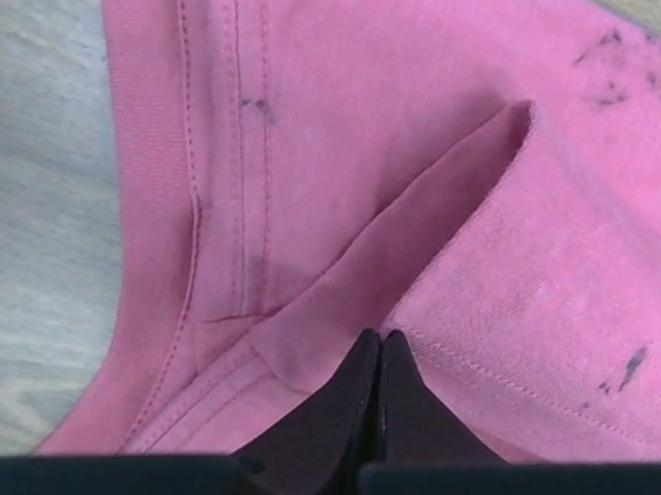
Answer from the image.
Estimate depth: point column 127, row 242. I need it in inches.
Estimated at 6.7 inches.
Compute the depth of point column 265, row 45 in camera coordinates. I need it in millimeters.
Close to 144 millimeters.
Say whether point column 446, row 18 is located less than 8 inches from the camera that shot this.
yes
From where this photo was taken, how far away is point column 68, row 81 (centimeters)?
The depth is 16.4 centimeters.
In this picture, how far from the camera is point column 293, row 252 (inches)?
Somewhere near 6.4 inches.
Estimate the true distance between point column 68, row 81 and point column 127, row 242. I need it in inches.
I'd say 1.6 inches.
